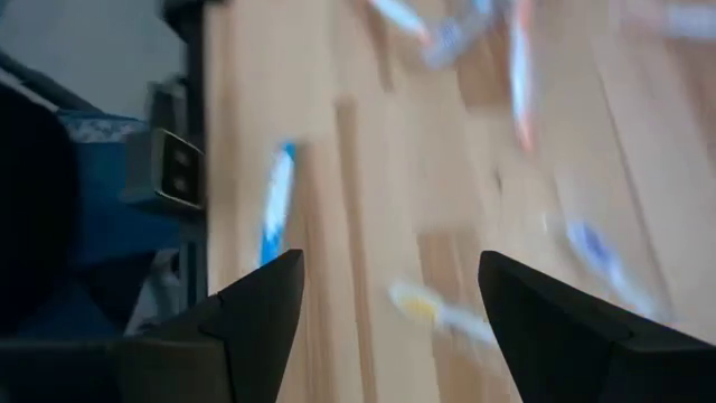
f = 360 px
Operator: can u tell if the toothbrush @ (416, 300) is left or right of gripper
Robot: right
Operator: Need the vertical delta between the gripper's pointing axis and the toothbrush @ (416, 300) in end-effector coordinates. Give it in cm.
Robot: 7.7 down
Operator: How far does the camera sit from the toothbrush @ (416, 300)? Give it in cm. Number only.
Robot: 21.9
